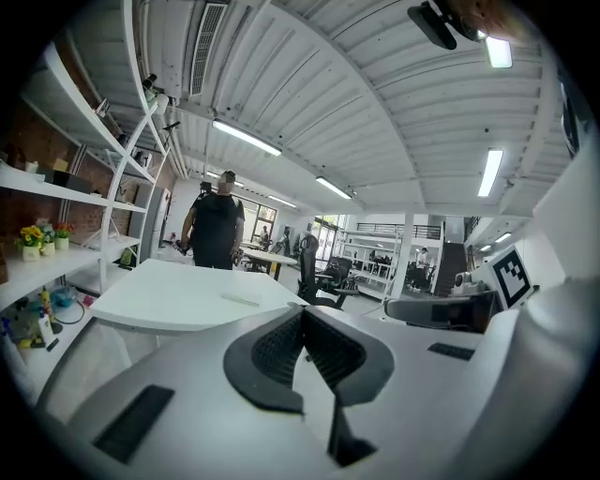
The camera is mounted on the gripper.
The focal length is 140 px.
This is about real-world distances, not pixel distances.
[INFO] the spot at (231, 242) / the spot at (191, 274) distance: 2.6 ft
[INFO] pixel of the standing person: (217, 226)
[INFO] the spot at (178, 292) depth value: 1.4 ft
